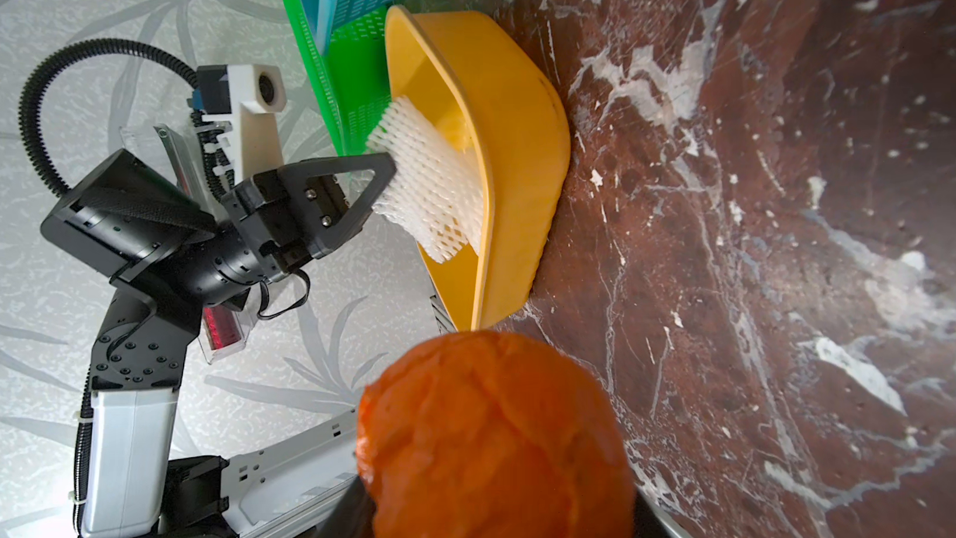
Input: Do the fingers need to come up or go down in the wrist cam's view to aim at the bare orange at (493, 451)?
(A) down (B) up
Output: (B)
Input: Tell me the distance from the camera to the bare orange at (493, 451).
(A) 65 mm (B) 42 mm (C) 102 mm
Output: (A)
